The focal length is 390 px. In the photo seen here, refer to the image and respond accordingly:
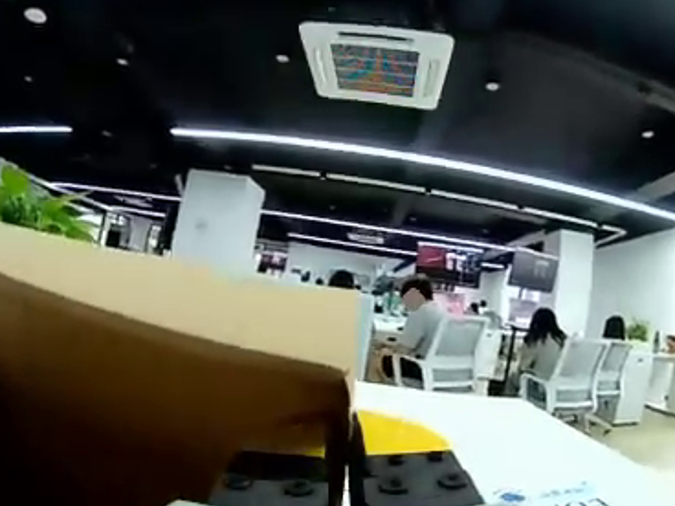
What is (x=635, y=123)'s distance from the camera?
2.562 meters

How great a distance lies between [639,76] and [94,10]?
4142mm

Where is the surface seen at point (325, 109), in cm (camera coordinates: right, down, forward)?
(-10.6, -132.1, 338.1)

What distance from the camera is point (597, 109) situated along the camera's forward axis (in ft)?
8.423

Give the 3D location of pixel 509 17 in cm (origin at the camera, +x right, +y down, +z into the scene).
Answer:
(109.1, -147.0, 192.8)

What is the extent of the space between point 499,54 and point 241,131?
2.761 m

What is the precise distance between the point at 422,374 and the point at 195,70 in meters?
3.004

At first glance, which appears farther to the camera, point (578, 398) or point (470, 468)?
point (578, 398)

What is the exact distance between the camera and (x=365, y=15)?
215.1 centimetres

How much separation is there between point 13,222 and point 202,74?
293.3 cm

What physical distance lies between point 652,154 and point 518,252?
193.3 cm

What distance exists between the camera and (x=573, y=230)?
15.762 ft

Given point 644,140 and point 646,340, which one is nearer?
point 644,140

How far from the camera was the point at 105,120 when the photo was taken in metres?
3.799

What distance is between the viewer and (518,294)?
3411 mm

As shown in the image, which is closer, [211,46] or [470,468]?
[470,468]

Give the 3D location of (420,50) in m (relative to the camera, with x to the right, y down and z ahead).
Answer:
(0.524, -1.252, 2.126)

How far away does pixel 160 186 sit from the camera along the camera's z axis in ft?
15.754

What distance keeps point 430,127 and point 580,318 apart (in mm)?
3606

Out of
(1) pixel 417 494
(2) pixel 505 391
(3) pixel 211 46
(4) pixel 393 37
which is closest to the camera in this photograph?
(1) pixel 417 494

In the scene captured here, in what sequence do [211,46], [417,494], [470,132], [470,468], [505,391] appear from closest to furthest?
[417,494] < [470,468] < [211,46] < [505,391] < [470,132]

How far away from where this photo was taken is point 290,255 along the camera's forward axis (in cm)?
483.8

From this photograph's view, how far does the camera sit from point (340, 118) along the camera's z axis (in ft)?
11.516
